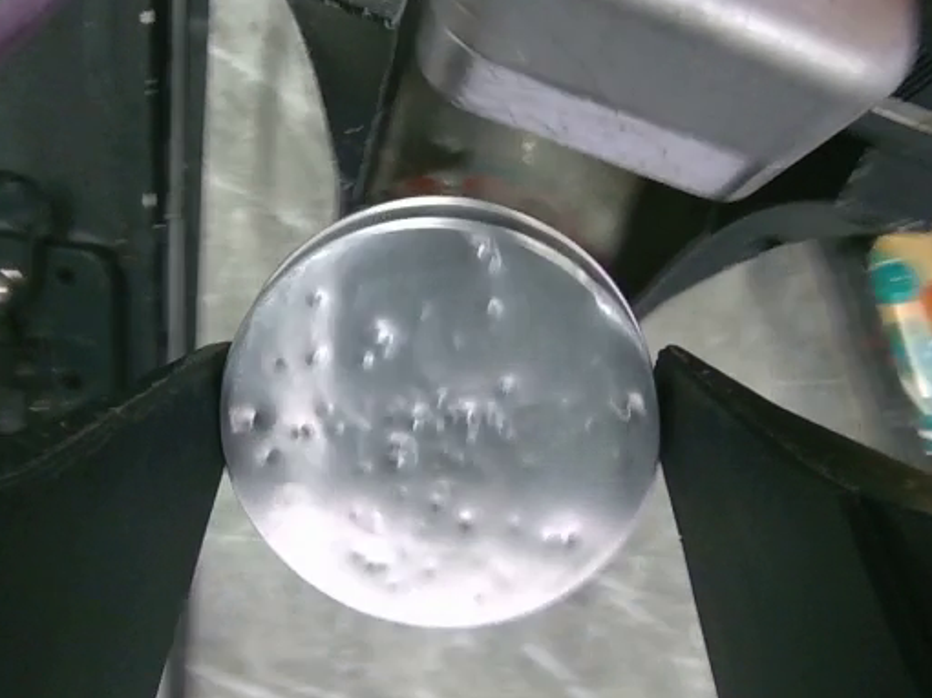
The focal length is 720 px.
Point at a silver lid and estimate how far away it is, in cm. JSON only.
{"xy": [441, 423], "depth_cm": 13.0}
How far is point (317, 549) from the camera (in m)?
0.134
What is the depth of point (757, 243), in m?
0.162
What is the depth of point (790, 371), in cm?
24.2
